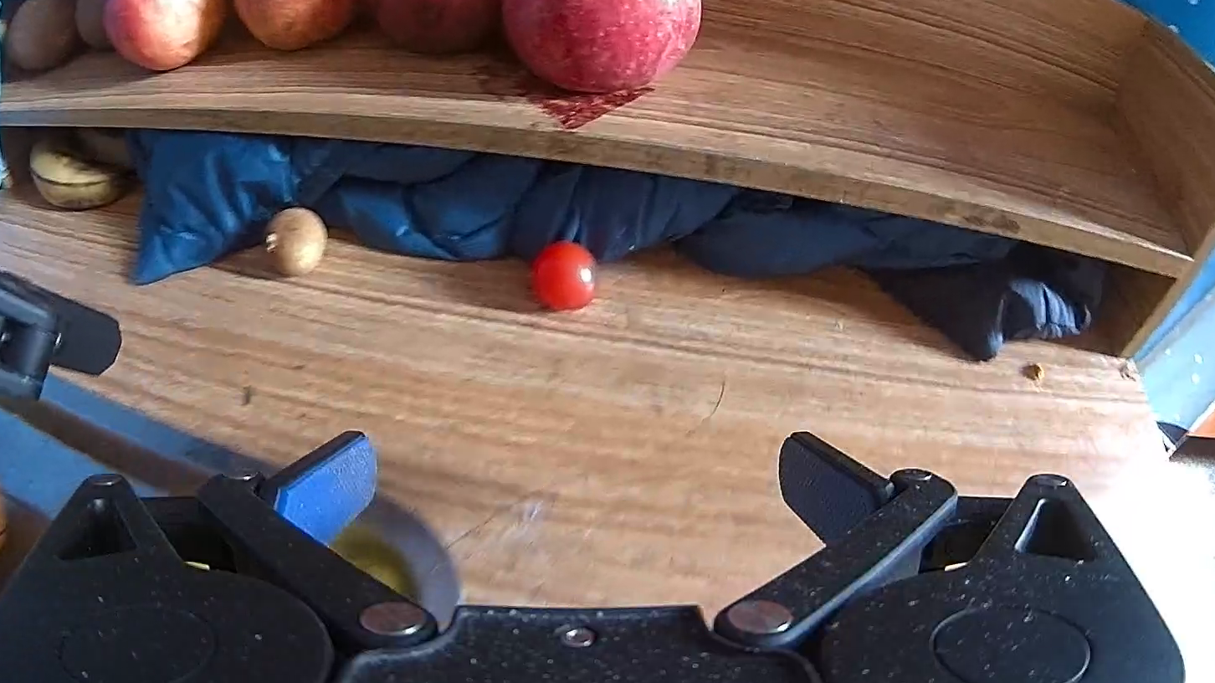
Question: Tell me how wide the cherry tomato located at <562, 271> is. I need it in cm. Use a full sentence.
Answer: The width across the cherry tomato located at <562, 271> works out to 2 cm.

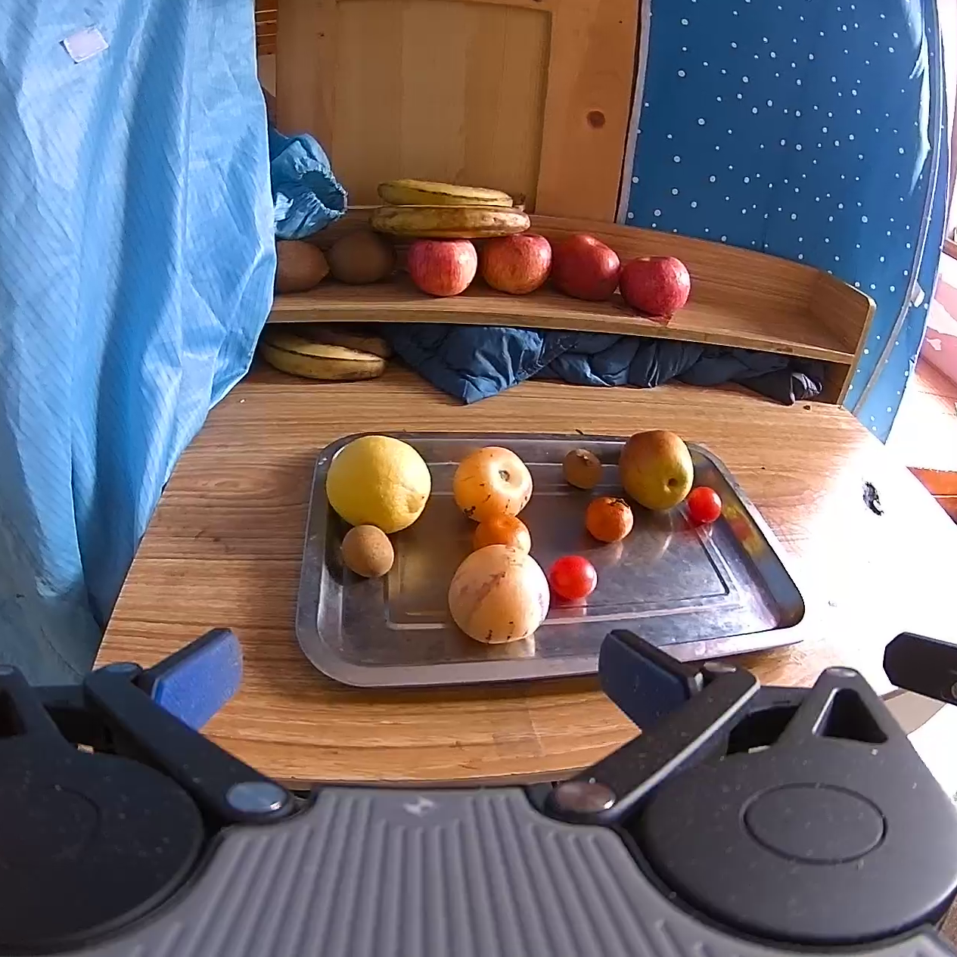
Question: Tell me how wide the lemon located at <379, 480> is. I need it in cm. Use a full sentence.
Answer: The width across the lemon located at <379, 480> works out to 6 cm.

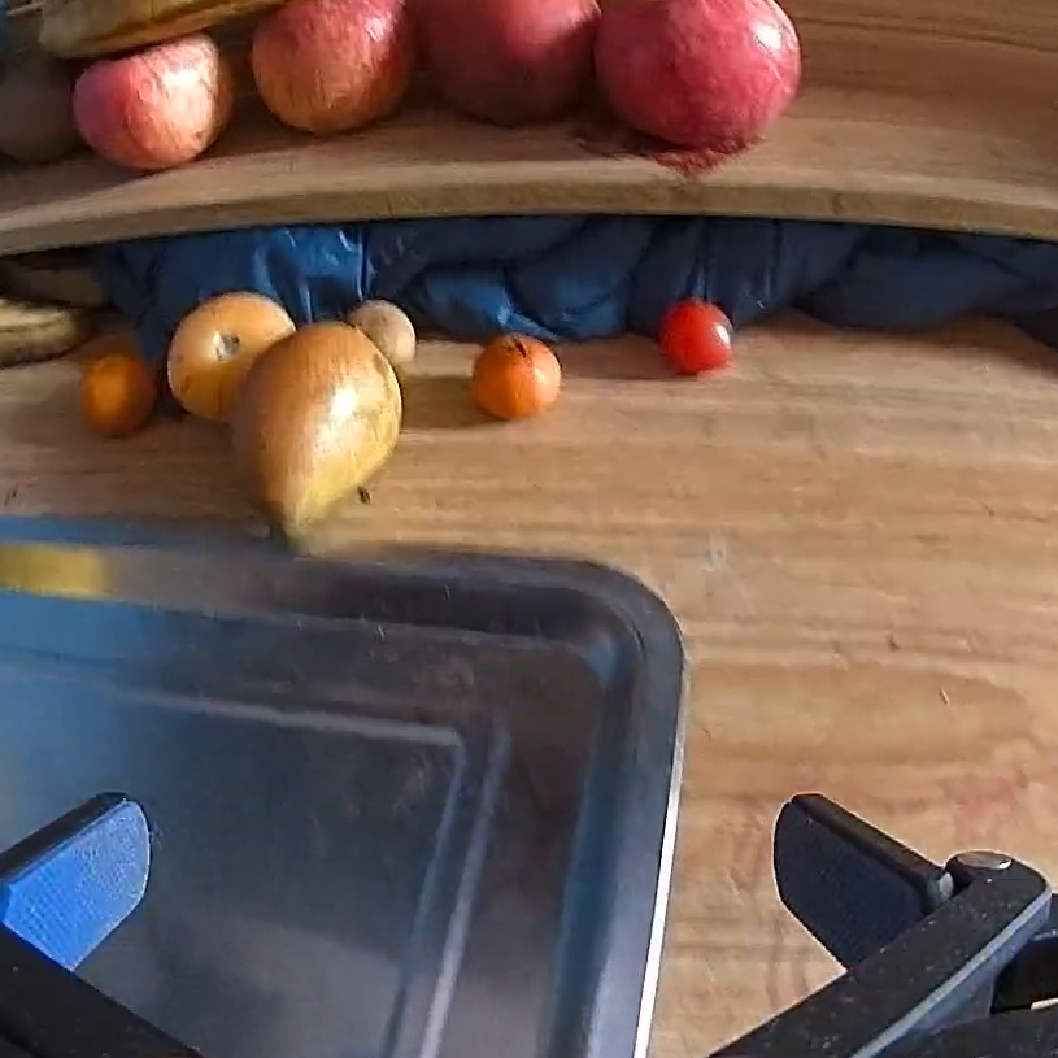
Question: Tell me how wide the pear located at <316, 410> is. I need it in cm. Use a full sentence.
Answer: The width across the pear located at <316, 410> works out to 6 cm.

